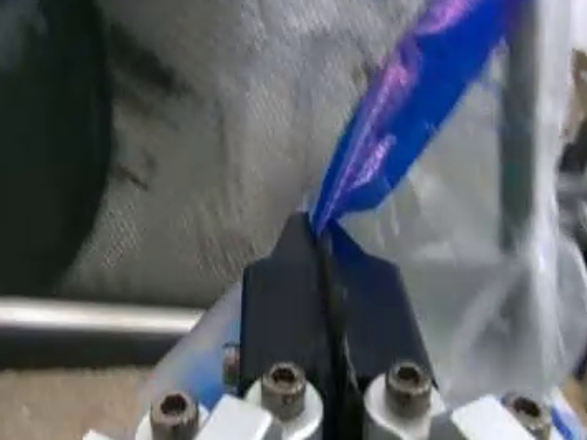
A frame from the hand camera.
What depth does the camera see pixel <253, 70> at in mm?
Approximately 412 mm.
Is it the case that pixel <344, 351> is closer to the camera than pixel <113, 144>? Yes or no?
Yes
how much further is pixel <225, 224> than pixel <101, 42> from the cam
I need it in mm.
Estimated 72 mm.
Can you tell how far pixel <73, 136> is from the camera in mm?
Estimated at 402 mm.
